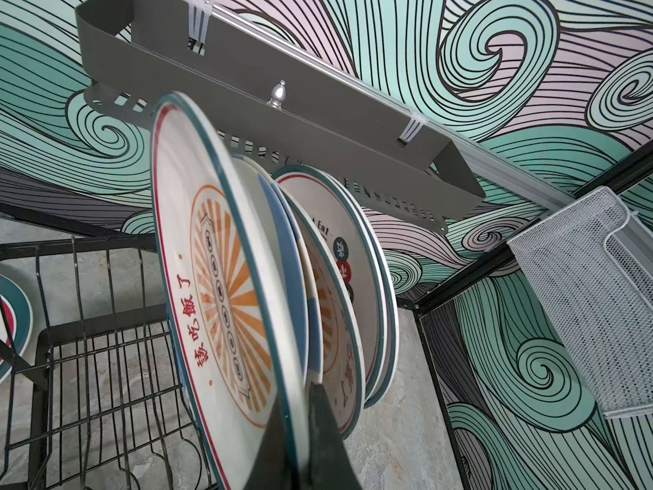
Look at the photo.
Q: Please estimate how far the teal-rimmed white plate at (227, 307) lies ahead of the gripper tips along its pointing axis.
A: Around 5.9cm to go.
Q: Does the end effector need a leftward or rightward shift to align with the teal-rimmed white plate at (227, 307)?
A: Should be left.
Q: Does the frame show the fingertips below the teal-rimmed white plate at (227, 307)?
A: Yes.
